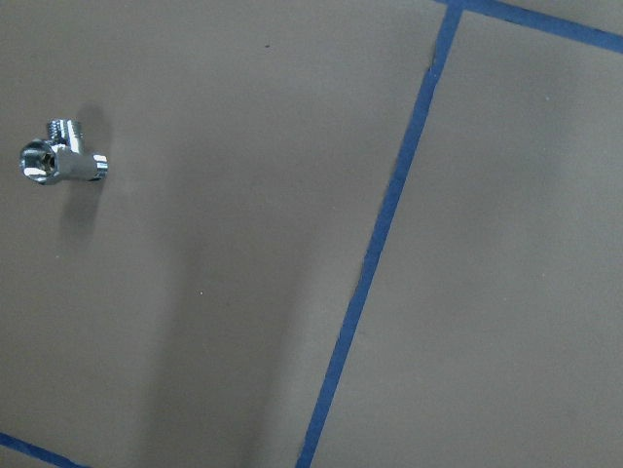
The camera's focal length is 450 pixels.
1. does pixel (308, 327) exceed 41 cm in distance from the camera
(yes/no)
no
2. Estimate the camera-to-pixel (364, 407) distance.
It's 31.9 cm away.
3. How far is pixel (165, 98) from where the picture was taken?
I'd say 31.3 cm.
